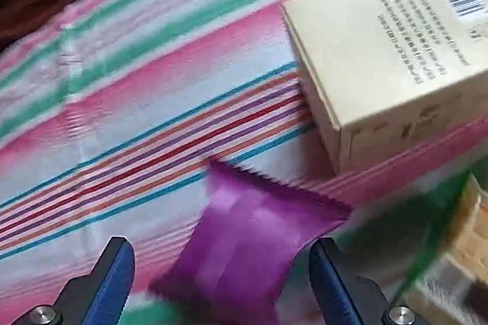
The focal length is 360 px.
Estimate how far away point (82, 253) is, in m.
0.162
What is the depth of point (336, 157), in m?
0.126
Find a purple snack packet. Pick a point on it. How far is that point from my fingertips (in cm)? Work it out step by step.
Where the fingertips would meet: pixel (223, 246), depth ≈ 12.9 cm
Purple snack packet: pixel (233, 265), depth ≈ 11.4 cm
Forward = object depth - fingertip depth = 11.4 - 12.9 = -1.5 cm
Right of the fingertips ≈ 0.3 cm
Down from the fingertips ≈ 0.2 cm
Distance = √(forward² + right² + down²) = √((-1.5)² + 0.3² + 0.2²) = 1.5 cm
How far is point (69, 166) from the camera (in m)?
0.182
